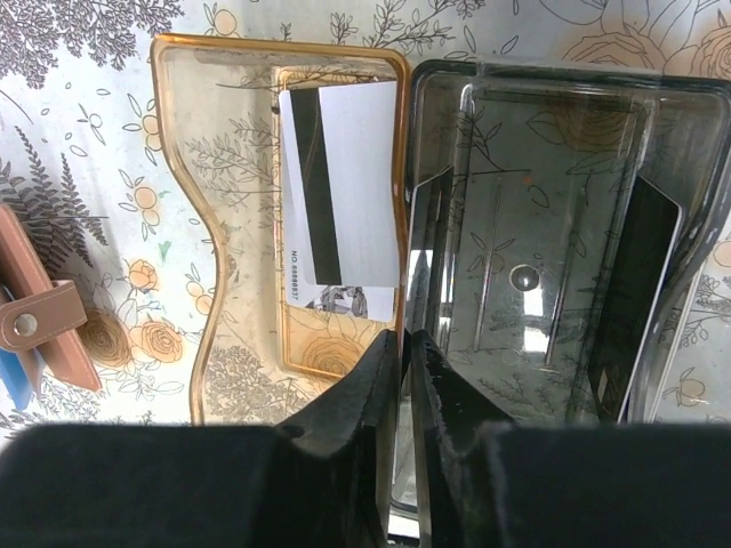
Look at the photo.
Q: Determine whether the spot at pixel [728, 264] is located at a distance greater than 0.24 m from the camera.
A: no
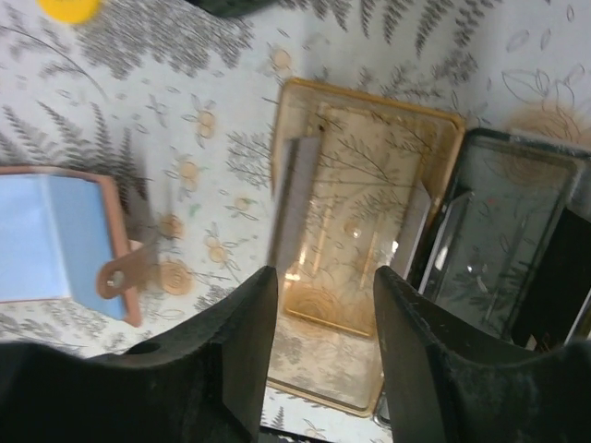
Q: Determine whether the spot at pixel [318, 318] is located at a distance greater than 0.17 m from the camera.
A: yes
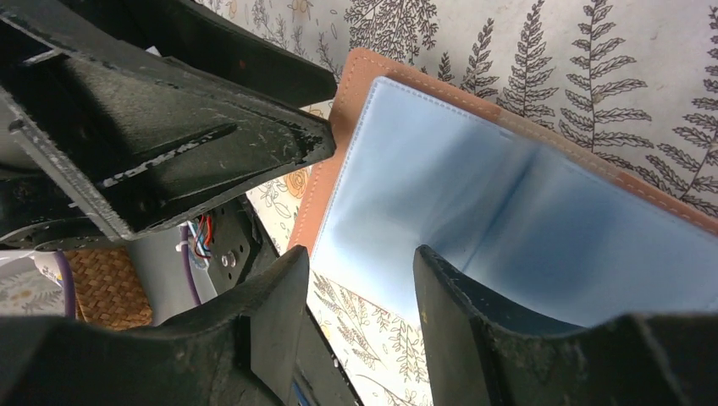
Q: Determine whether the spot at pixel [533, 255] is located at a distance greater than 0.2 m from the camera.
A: no
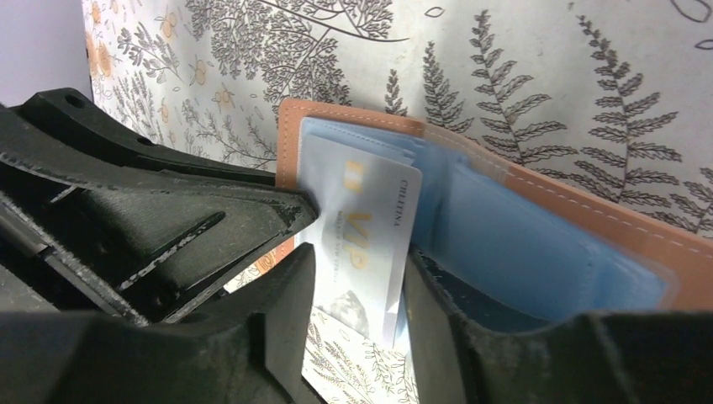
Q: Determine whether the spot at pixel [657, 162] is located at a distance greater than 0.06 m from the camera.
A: yes
